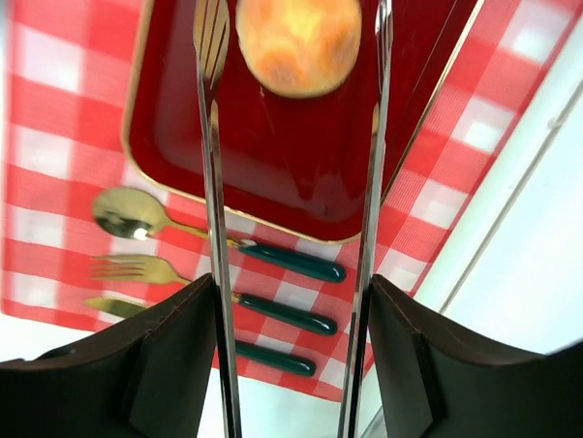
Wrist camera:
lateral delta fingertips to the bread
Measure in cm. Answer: right 0.3 cm
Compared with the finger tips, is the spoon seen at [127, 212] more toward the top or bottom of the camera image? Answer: top
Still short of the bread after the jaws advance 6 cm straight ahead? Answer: yes
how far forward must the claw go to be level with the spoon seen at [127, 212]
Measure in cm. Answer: 10.0 cm
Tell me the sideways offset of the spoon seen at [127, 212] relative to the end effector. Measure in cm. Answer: left 11.9 cm
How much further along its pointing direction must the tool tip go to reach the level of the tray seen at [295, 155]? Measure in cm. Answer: 12.0 cm
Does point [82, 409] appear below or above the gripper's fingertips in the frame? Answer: below
